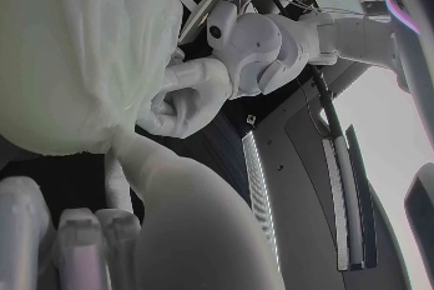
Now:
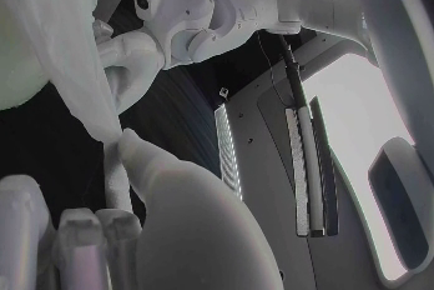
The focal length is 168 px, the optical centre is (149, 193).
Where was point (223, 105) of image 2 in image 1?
[251, 132]
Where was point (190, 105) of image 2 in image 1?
[219, 135]
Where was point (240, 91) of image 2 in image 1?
[267, 117]
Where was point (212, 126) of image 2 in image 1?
[241, 155]
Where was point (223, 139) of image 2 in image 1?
[252, 166]
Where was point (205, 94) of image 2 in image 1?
[232, 122]
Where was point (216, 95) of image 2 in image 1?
[243, 122]
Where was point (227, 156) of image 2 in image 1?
[257, 186]
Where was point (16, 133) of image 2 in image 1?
[54, 163]
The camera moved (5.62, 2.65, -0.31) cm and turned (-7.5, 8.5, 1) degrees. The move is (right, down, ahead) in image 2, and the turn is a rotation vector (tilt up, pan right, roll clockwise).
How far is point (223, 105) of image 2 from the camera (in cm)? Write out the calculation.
In image 1: (251, 132)
Lens distortion: too large to triangulate
Estimated depth ≈ 258.4 cm
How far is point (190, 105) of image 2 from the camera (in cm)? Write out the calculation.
In image 1: (219, 135)
Lens distortion: too large to triangulate
Estimated depth ≈ 181.8 cm
